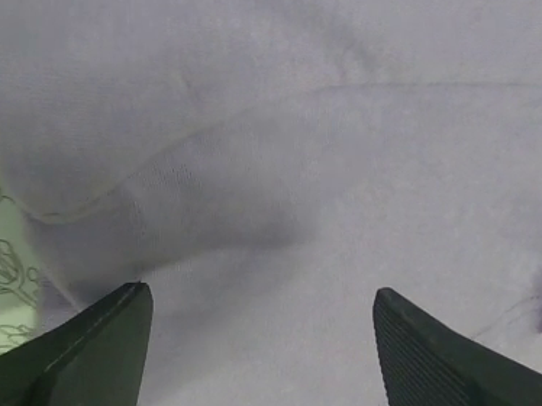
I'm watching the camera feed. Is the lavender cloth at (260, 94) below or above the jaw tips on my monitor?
above

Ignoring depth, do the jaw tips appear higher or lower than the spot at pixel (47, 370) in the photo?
higher

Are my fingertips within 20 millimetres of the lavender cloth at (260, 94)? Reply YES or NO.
NO

